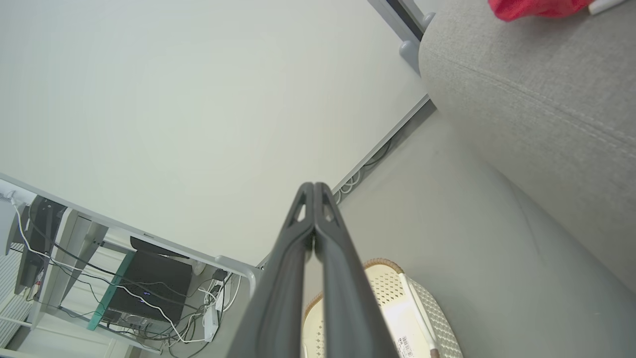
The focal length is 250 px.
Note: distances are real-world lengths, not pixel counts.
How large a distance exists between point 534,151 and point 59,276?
4.815ft

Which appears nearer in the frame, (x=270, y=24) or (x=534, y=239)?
(x=534, y=239)

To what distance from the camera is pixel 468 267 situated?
47.1 centimetres

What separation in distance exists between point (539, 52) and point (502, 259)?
38.4 cm

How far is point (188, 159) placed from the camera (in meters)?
0.70

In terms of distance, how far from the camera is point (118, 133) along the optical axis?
2.064 ft

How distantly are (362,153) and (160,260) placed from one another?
173.9cm

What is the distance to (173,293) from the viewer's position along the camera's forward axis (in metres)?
1.66

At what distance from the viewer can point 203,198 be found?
2.571ft

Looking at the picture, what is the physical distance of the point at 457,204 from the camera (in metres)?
0.55

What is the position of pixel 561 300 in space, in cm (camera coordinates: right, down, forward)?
(37.1, 18.7, 34.5)

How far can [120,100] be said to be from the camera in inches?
23.11

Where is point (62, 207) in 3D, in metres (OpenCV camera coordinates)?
(-0.798, 0.095, 0.732)

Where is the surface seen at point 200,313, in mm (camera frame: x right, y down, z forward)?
(-683, 810, 1415)

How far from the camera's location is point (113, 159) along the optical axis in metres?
0.67

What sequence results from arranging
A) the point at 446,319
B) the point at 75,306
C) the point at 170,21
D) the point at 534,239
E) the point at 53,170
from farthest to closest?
the point at 75,306
the point at 53,170
the point at 170,21
the point at 446,319
the point at 534,239

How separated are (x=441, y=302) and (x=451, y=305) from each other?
21 mm

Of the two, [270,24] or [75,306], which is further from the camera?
[75,306]

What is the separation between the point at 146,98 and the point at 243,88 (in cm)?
23.9

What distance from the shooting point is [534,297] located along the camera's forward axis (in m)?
0.37

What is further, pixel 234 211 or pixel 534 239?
pixel 234 211

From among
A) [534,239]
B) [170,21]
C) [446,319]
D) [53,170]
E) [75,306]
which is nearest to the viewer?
[534,239]

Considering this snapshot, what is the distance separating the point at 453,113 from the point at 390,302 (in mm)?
420
